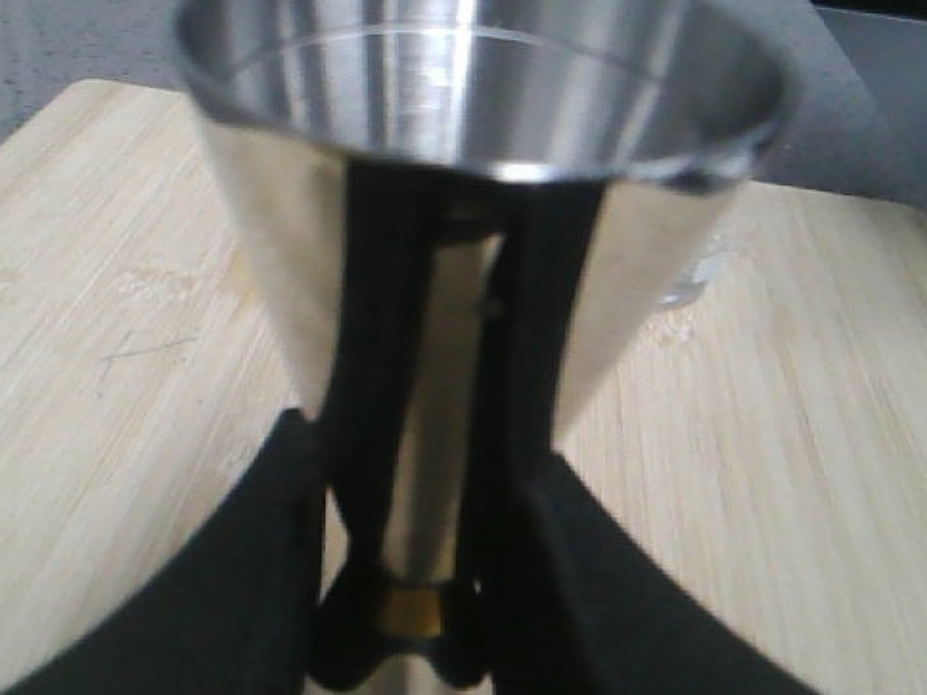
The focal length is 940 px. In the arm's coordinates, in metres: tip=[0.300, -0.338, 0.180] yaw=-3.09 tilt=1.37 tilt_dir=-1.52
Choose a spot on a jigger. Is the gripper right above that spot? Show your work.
Jigger: pixel (475, 140)
Spot straight below the gripper: (407, 480)
Offset right in the picture ≈ 0.003 m
Offset up in the picture ≈ -0.003 m
Picture right, in the arm's axes = (cos(yaw), sin(yaw)) = (cos(-3.09), sin(-3.09)) = (-0.999, -0.052)
Picture up, in the arm's axes = (-sin(yaw), cos(yaw)) = (0.052, -0.999)
Move = offset right · picture right + offset up · picture up = 0.003 · (-0.999, -0.052) + (-0.003) · (0.052, -0.999) = (-0.003, 0.003) m
New position = tip + move = (0.300, -0.338) + (-0.003, 0.003) = (0.297, -0.335) m
Length of the move = √((-0.003)² + 0.003²) = 0.004 m
Lined up (within 0.02 m)? 0.004 < 0.02, so yes
